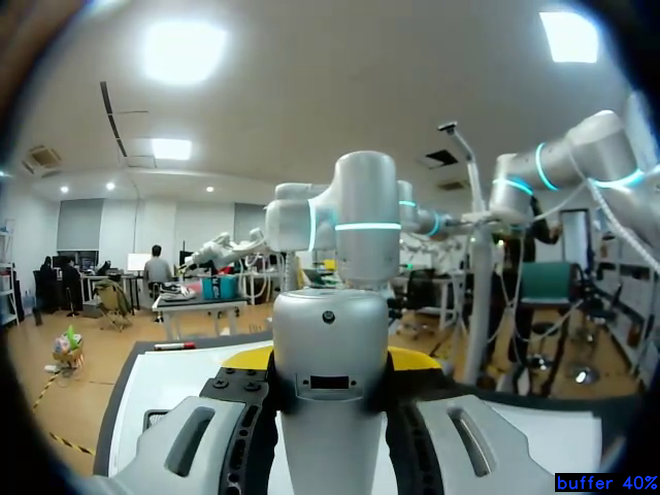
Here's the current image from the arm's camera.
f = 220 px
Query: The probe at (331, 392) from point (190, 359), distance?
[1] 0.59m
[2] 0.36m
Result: [1] 0.59m
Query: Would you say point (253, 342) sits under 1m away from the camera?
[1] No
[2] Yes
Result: [2] Yes
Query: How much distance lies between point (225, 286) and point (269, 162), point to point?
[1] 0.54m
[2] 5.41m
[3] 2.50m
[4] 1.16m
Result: [3] 2.50m
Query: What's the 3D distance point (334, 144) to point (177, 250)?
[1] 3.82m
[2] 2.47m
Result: [1] 3.82m
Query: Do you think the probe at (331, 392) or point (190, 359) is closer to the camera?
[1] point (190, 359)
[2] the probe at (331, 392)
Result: [2] the probe at (331, 392)
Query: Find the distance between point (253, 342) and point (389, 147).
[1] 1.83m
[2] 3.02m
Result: [2] 3.02m
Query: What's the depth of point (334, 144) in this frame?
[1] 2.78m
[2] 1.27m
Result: [1] 2.78m
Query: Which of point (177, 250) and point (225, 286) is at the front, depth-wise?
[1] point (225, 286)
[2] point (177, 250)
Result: [1] point (225, 286)
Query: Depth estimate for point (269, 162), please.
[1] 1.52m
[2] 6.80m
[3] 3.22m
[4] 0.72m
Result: [3] 3.22m
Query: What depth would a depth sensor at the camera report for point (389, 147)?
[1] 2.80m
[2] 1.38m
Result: [1] 2.80m
